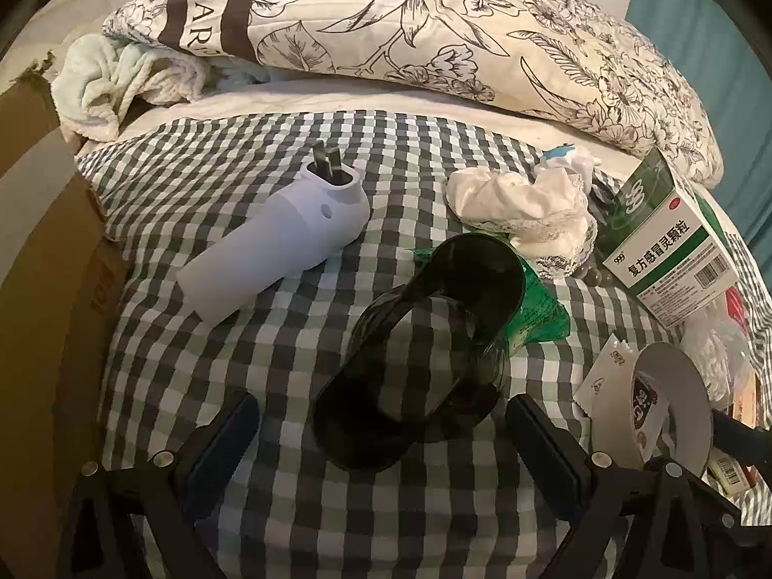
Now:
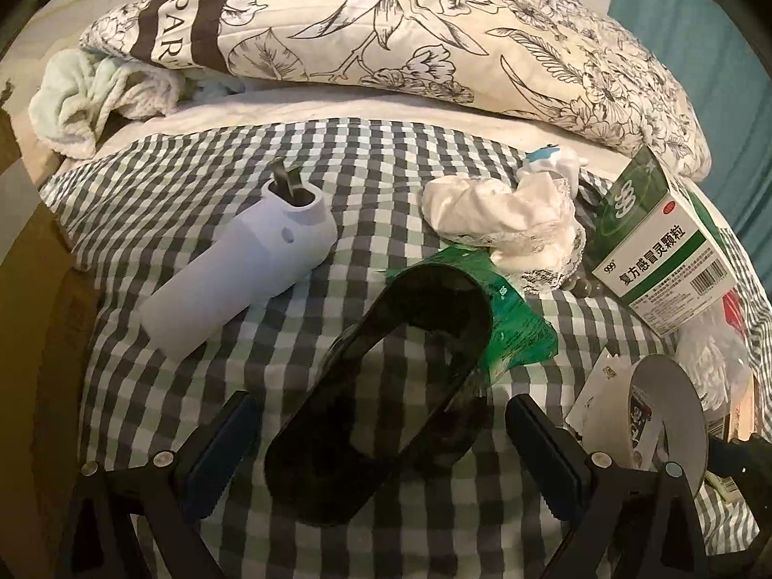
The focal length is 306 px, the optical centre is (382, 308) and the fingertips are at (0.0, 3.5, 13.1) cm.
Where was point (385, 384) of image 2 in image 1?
[413, 351]
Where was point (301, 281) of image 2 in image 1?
[333, 257]
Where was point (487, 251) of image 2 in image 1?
[506, 236]
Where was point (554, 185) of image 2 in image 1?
[569, 179]
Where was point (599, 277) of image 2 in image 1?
[609, 268]
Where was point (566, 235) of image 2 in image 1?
[579, 225]
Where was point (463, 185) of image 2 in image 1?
[485, 176]
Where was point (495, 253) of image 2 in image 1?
[514, 239]
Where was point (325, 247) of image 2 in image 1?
[359, 225]
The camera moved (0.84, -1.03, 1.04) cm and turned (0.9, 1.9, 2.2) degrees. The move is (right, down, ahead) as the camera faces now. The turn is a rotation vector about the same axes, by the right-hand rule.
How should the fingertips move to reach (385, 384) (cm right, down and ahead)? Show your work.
Same point in image 1: (413, 351)
Lens distortion: small
With the camera's turn undone = (413, 351) rotated by (-0.9, -1.9, -2.2) degrees = (405, 355)
Parallax in y = 355 - 384 = -29 px
Pixels from centre = 355 - 308 = 47 px
Depth = (focal length · move down - pixels from centre · move ahead) / parallax = (306 · (-1.03) - 47 · 1.04) / (-29) = (-315.18 - 48.88) / (-29) = -364.06 / (-29) = 12.6 cm
Right of the camera = (x - centre x) · depth / focal length = (385 - 382) · 12.6 / 306 = 0.1 cm
Down from the camera = (y - centre y) · depth / focal length = (384 - 308) · 12.6 / 306 = 3.1 cm
From the fingertips = (right, down, depth) - fingertips = (0.1, 3.1, 12.6) - (0.0, 3.5, 13.1) = (0.1, -0.4, -0.5) cm
Between the fingers? yes
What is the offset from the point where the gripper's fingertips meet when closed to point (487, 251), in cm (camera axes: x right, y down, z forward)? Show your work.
Same point in image 1: (506, 236)
Lens distortion: too large to triangulate
Estimated depth ≈ 15.2 cm
Right of the camera ≈ 5.5 cm
Down from the camera ≈ -3.0 cm
From the fingertips = (right, down, depth) - fingertips = (5.5, -3.0, 15.2) - (0.0, 3.5, 13.1) = (5.5, -6.5, 2.1) cm
Between the fingers? no
